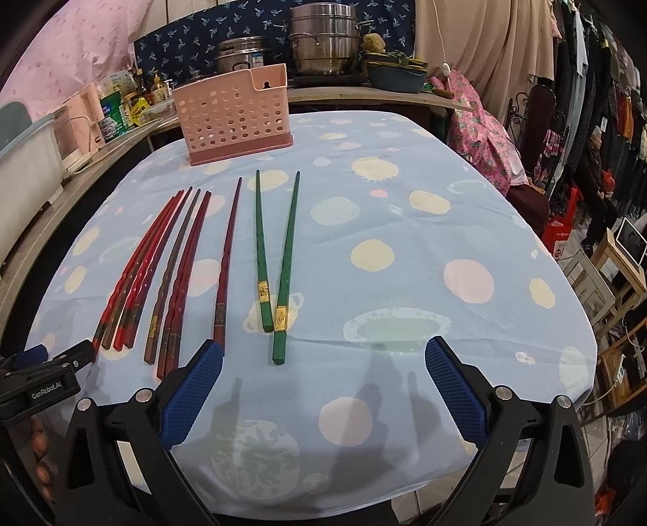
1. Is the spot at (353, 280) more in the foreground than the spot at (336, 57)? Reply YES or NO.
YES.
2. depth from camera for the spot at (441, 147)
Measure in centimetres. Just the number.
36.9
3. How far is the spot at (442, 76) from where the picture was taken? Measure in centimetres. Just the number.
86.1
